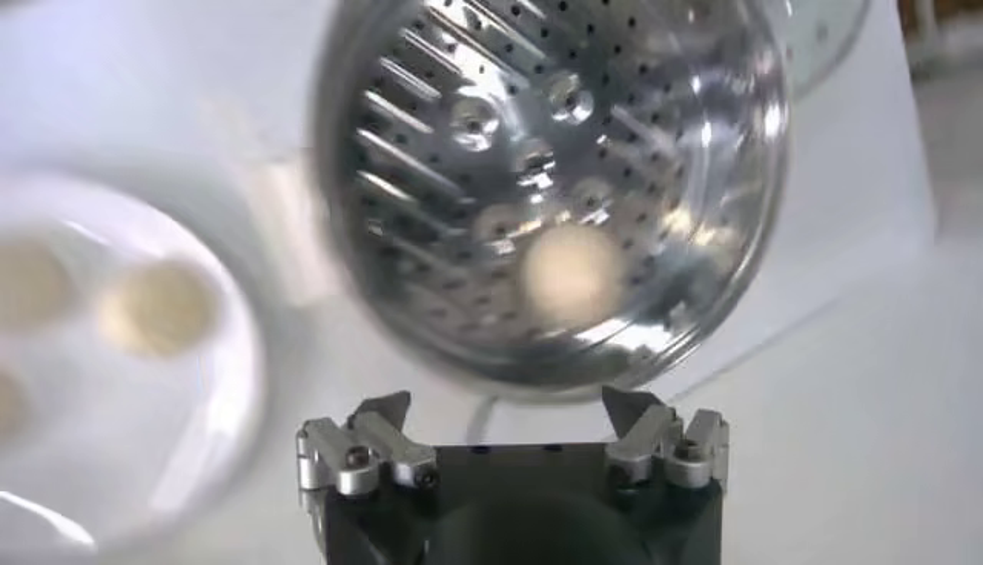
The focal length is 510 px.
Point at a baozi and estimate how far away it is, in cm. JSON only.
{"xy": [570, 266], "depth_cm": 34.7}
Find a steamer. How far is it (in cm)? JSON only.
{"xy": [463, 246], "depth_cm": 35.8}
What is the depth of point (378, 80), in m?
0.325
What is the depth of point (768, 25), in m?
0.316
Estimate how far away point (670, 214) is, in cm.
39.0
